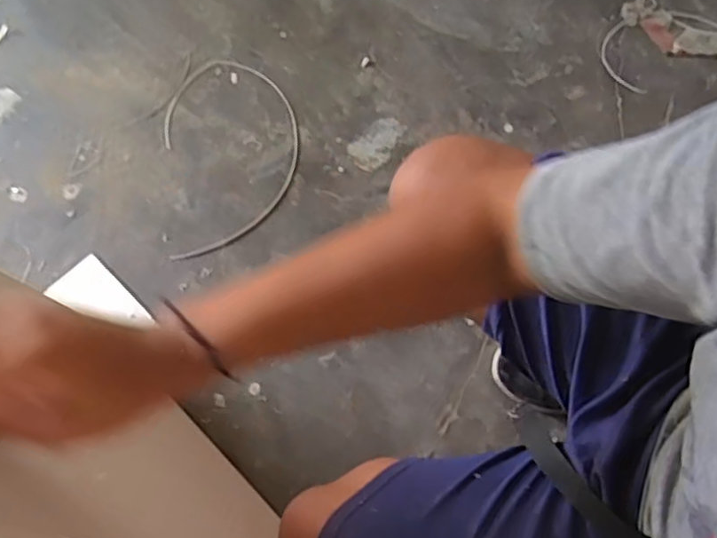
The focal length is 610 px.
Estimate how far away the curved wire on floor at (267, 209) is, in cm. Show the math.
Opposite edges: (219, 58), (219, 252)
Physical span ≈ 30.0 cm
Apparent span = 252 - 58 = 194 px
Depth = focal length × physical span / apparent span = 610 × 30.0 / 194 = 94.3 cm
